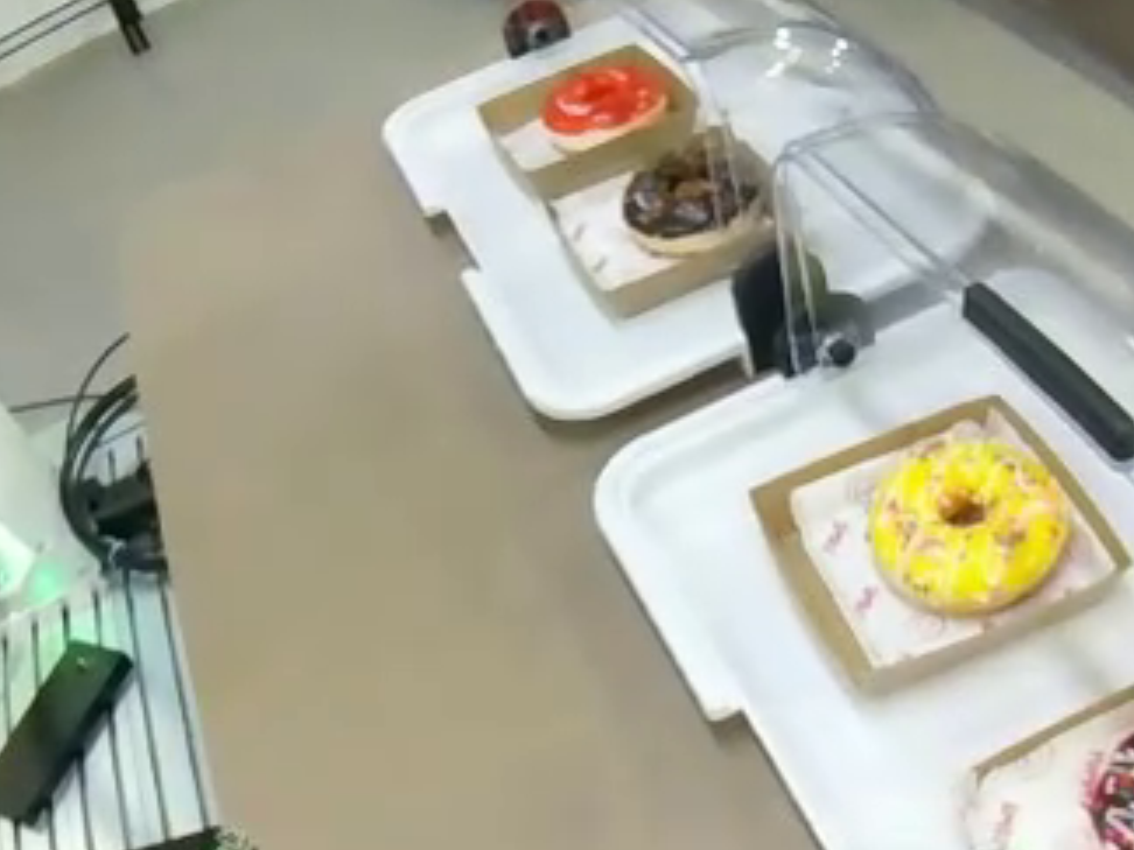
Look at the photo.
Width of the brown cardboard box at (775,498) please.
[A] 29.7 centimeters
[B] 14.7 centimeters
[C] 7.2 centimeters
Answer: [B] 14.7 centimeters
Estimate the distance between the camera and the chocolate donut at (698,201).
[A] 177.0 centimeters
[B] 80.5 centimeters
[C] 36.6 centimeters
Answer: [B] 80.5 centimeters
